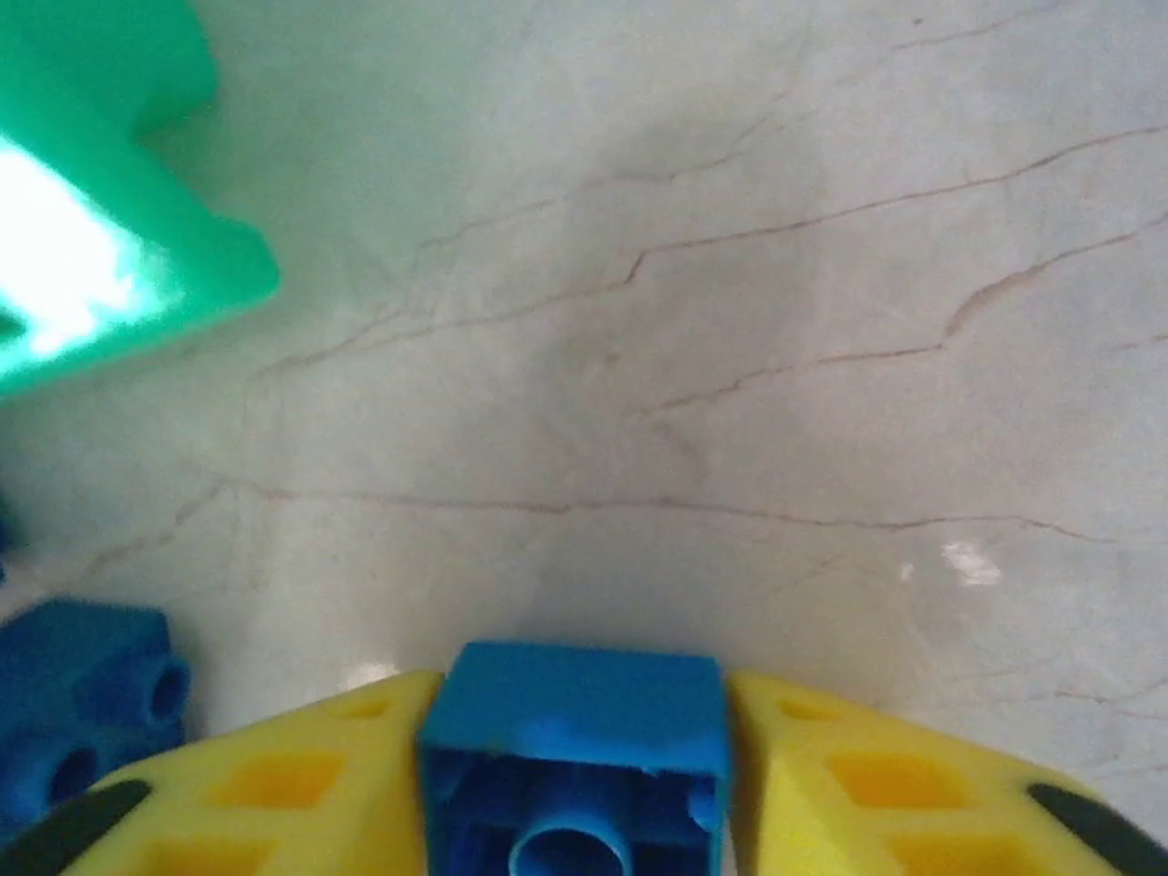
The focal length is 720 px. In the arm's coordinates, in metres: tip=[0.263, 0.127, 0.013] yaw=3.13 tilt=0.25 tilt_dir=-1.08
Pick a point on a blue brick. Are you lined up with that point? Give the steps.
Blue brick: pixel (566, 719)
Spot straight below the gripper: (586, 710)
Gap right in the image ≈ 0.000 m
Gap up in the image ≈ 0.009 m
Image right, in the arm's axes = (cos(yaw), sin(yaw)) = (cos(3.13), sin(3.13)) = (-1.000, 0.012)
Image up, in the arm's axes = (-sin(yaw), cos(yaw)) = (-0.012, -1.000)
Move = gap right × image right + gap up × image up = 0.000 × (-1.000, 0.012) + 0.009 × (-0.012, -1.000) = (0.000, -0.009) m
Target = tip + move = (0.263, 0.127) + (0.000, -0.009) = (0.263, 0.118) m
Length of the move = √(0.000² + (-0.009)²) = 0.009 m
Lined up (within 0.02 m)? 0.009 < 0.02, so yes
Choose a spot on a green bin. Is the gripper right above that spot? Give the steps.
Green bin: pixel (92, 201)
Spot straight below the gripper: (586, 710)
Gap right in the image ≈ -0.028 m
Gap up in the image ≈ 0.061 m
Image right, in the arm's axes = (cos(yaw), sin(yaw)) = (cos(3.13), sin(3.13)) = (-1.000, 0.012)
Image up, in the arm's axes = (-sin(yaw), cos(yaw)) = (-0.012, -1.000)
Move = gap right × image right + gap up × image up = -0.028 × (-1.000, 0.012) + 0.061 × (-0.012, -1.000) = (0.027, -0.061) m
Target = tip + move = (0.263, 0.127) + (0.027, -0.061) = (0.290, 0.066) m
Length of the move = √(0.027² + (-0.061)²) = 0.067 m
Lined up (within 0.02 m)? 0.067 ≥ 0.02, so no
